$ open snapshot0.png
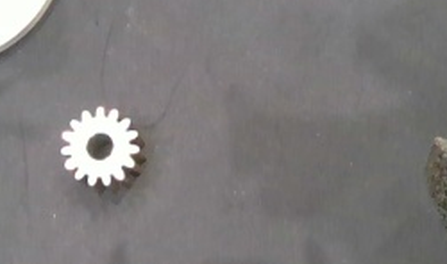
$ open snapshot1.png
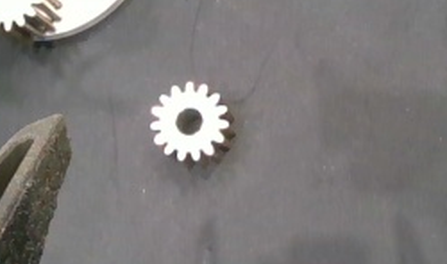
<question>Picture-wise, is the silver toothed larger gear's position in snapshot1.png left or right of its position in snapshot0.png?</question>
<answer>Right.</answer>
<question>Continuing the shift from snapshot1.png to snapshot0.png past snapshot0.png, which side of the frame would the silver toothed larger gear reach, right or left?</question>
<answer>Left.</answer>
